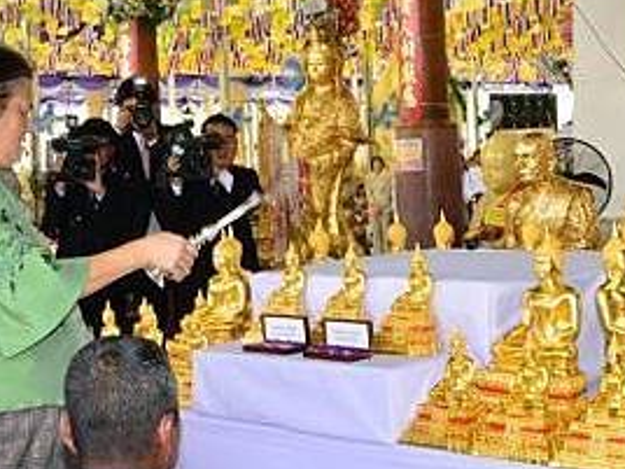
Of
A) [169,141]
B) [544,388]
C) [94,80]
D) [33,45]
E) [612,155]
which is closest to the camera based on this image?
[544,388]

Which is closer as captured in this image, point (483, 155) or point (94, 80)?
point (483, 155)

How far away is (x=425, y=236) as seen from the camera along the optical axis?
17.2ft

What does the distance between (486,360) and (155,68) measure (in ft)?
15.2

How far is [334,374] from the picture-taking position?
2.23m

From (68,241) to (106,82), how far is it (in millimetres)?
16378

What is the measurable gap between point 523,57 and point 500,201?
16.8 metres

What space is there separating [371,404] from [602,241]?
125 centimetres

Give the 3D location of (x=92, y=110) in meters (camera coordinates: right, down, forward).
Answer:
(-3.00, -1.69, 18.50)

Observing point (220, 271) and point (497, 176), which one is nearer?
point (220, 271)

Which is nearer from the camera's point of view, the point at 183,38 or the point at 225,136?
the point at 225,136

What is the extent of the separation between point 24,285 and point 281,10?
536 inches

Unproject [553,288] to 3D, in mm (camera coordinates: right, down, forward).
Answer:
(365, 81, 2092)

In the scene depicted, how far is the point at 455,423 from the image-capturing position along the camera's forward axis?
6.87 feet

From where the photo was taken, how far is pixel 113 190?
16.5ft

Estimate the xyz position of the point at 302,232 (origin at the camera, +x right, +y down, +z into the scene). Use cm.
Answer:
(-4, -1, 452)

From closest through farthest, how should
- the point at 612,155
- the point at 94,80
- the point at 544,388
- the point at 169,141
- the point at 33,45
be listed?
the point at 544,388
the point at 169,141
the point at 612,155
the point at 33,45
the point at 94,80

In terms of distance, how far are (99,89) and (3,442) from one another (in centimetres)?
1922

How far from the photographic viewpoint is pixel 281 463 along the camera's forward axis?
2270 millimetres

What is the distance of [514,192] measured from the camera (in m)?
3.14

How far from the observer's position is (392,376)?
215 centimetres

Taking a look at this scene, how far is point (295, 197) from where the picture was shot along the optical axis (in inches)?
194

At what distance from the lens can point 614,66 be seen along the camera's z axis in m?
7.87
